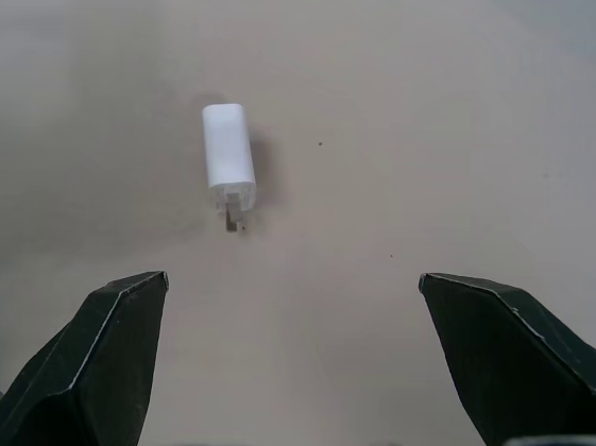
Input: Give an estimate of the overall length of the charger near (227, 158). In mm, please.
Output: ~68 millimetres
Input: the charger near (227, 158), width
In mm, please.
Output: ~23 millimetres
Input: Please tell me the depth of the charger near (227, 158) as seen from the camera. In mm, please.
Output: ~214 millimetres
